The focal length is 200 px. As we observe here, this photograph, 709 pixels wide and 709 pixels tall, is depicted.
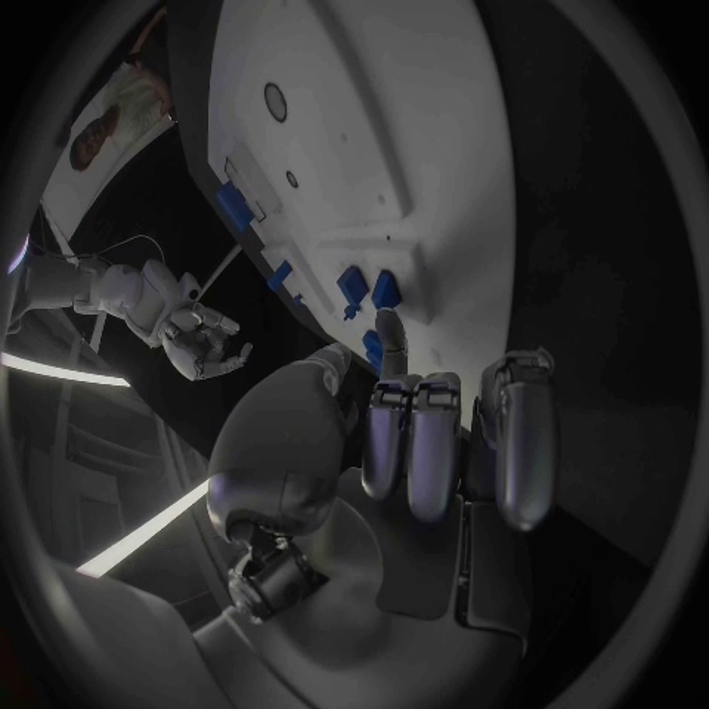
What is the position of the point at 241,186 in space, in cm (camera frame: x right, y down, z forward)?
(-12.3, -14.4, 16.3)

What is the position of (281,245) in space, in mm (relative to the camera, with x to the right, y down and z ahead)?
(-101, -116, 239)

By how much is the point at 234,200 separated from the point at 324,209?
0.18m

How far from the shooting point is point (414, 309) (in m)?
0.14

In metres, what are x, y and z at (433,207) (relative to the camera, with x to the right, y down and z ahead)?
(0.037, -0.058, 0.083)

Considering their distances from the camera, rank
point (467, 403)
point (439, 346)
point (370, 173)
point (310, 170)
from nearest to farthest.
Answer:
point (370, 173), point (310, 170), point (439, 346), point (467, 403)

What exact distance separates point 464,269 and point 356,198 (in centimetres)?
6.8

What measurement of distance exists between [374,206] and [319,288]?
18.0cm

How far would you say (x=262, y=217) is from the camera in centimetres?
18.2

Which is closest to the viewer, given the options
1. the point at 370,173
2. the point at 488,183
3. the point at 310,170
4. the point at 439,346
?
the point at 488,183

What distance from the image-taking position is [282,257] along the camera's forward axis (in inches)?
10.02

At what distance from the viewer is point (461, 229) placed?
0.265 feet

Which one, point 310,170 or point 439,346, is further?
point 439,346

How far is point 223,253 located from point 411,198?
1362 mm

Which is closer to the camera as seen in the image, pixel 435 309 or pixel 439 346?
pixel 435 309

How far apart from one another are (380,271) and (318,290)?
0.495ft

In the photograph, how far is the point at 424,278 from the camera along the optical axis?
0.388 feet

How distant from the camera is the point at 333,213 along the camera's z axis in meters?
0.12

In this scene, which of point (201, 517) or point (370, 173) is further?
point (201, 517)

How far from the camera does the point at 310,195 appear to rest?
12.5 cm

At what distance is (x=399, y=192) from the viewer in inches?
3.30

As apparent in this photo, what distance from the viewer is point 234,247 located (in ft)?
3.52

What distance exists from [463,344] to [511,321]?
4.7 cm
